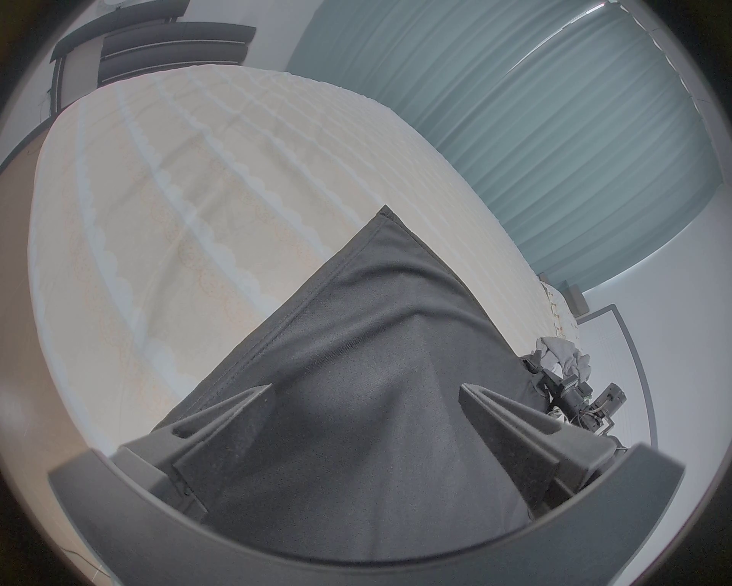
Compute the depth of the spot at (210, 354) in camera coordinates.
4.0 inches

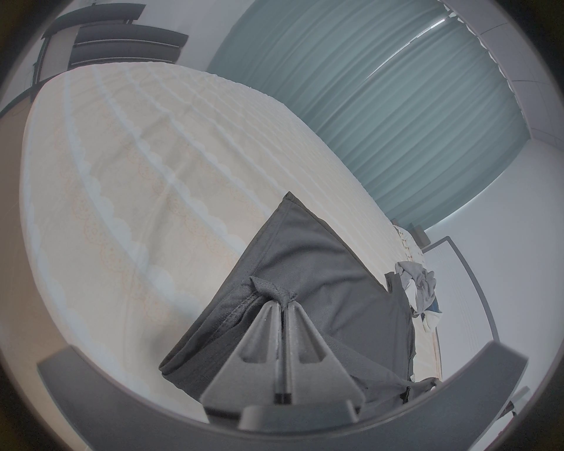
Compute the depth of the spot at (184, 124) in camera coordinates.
7.8 inches

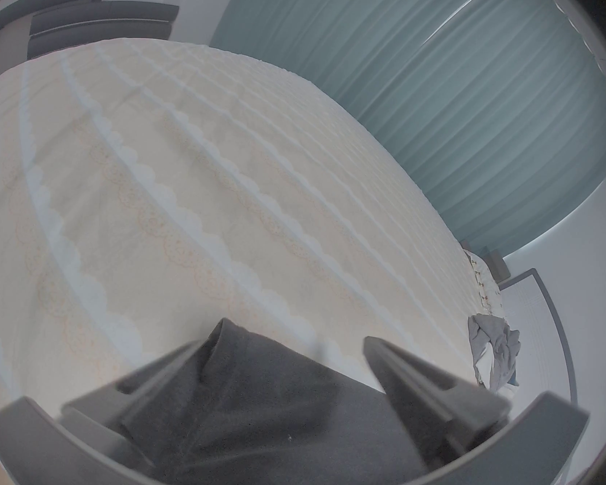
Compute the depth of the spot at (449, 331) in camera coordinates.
12.1 inches

